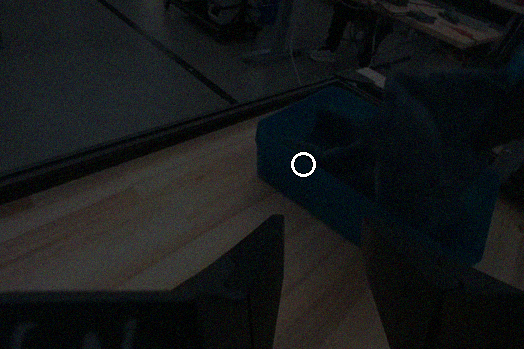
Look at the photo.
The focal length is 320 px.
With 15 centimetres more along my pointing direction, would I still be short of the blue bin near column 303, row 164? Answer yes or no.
yes

